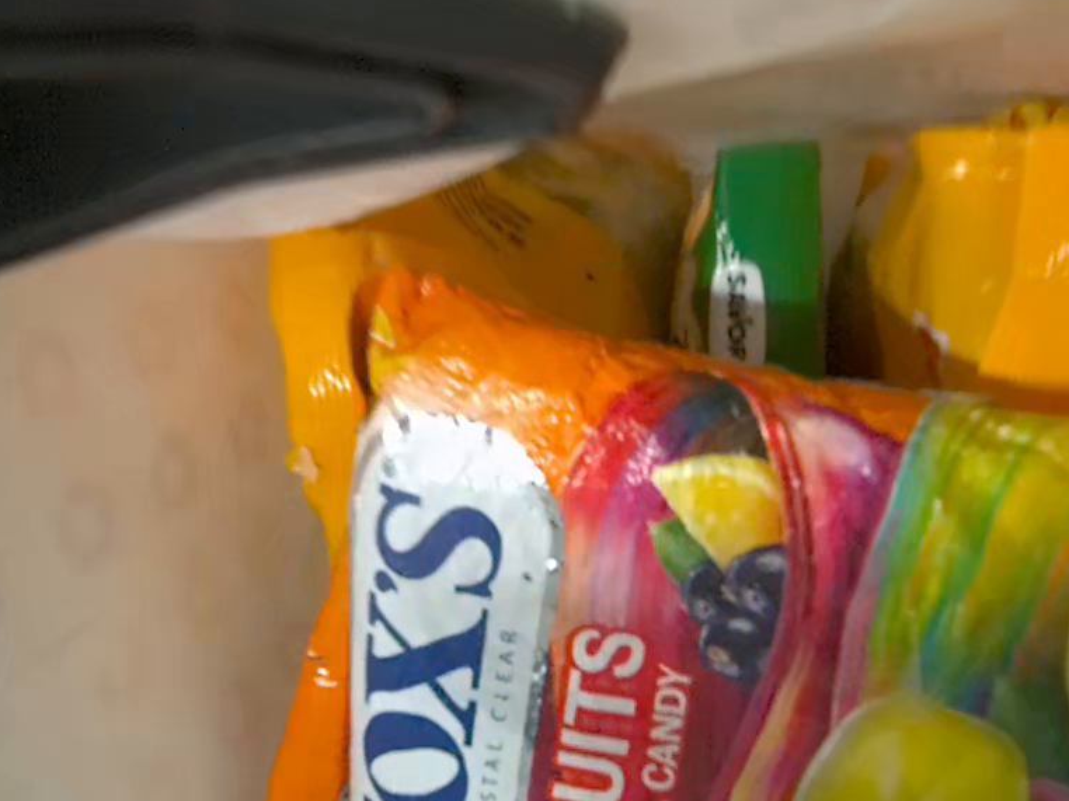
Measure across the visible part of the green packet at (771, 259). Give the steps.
Physical size: about 2.5 cm
Opposite edges: (681, 259), (821, 259)
Size in pixels = 821 - 681 = 140 px
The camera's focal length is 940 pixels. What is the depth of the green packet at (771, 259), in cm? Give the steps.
Depth = focal length * physical size / size in pixels = 940 * 2.5 / 140 = 16.8 cm
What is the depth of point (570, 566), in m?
0.136
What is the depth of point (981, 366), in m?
0.142
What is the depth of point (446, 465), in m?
0.138
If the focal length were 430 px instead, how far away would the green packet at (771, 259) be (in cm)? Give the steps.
Depth = focal length * physical size / size in pixels = 430 * 2.5 / 140 = 7.7 cm
